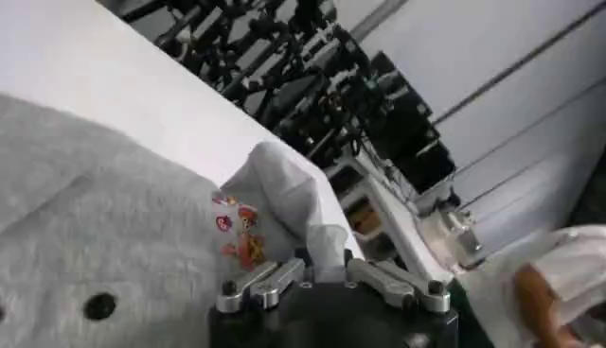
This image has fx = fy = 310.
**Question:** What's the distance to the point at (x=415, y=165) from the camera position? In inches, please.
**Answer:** 77.3 in

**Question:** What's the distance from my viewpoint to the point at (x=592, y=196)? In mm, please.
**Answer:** 4142 mm

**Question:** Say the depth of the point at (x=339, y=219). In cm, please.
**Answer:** 66.6 cm

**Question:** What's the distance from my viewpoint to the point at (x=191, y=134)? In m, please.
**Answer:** 0.385 m

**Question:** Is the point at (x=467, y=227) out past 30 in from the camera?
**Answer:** yes

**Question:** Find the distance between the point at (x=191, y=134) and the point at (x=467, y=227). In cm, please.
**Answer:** 146.0 cm

